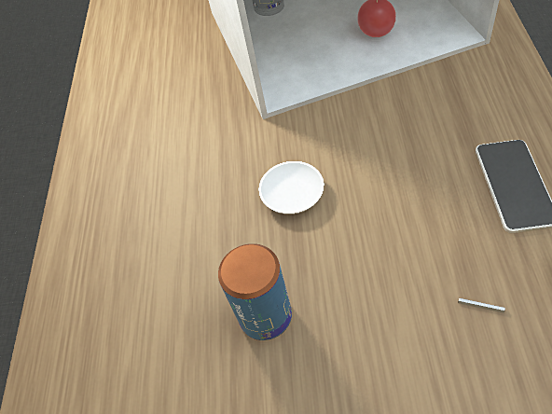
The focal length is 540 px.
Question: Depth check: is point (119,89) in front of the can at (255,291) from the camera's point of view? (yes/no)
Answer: No.

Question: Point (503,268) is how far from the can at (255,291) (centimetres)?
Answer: 32.3

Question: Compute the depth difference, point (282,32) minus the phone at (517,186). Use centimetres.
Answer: 25.7

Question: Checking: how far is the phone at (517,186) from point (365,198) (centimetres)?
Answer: 20.7

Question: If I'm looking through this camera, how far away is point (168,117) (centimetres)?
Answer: 89.9

